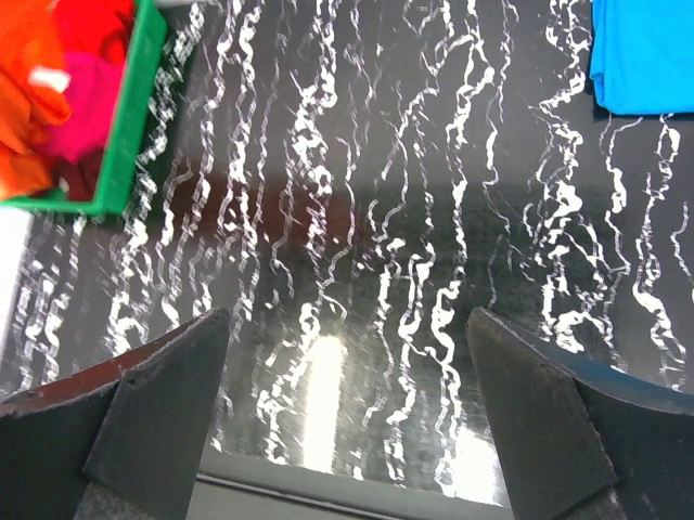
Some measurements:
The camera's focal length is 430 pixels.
| the spot at pixel column 665, row 67 camera distance | 0.472 meters |
| depth to the spot at pixel column 411, row 320 | 0.518 meters |
| which nearer the spot at pixel column 126, row 427 or the spot at pixel column 196, row 20 | the spot at pixel column 126, row 427 |
| the spot at pixel column 583, row 328 depth value | 0.465 meters |
